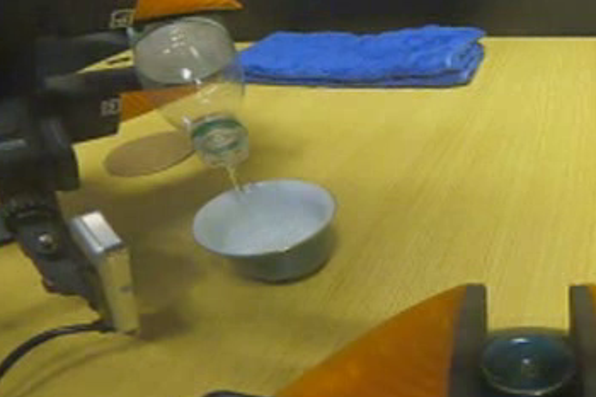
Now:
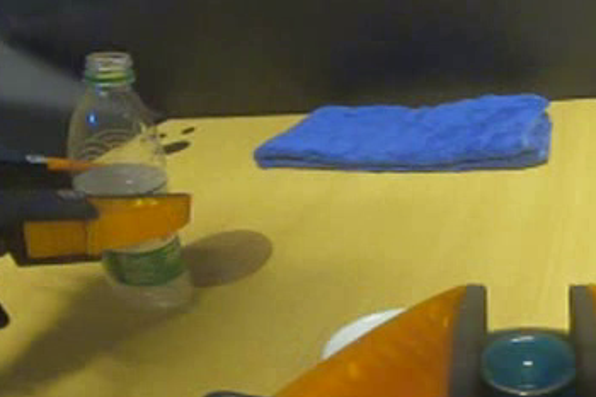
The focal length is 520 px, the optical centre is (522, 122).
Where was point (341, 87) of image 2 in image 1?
[294, 15]
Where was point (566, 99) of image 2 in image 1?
[504, 36]
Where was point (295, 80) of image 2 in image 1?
[254, 7]
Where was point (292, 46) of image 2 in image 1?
out of view
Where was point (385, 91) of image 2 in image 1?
[334, 19]
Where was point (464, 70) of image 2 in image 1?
[407, 2]
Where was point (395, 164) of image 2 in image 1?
[330, 81]
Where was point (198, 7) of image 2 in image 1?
out of view
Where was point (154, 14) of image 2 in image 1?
out of view
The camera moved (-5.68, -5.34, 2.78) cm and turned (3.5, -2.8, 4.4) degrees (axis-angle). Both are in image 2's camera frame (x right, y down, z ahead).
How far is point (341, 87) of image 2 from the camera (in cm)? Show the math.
In image 1: (294, 15)
Lens distortion: too large to triangulate
Depth by eye ≈ 64.8 cm
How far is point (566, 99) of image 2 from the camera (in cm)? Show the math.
In image 1: (504, 36)
Lens distortion: too large to triangulate
Depth by eye ≈ 64.6 cm
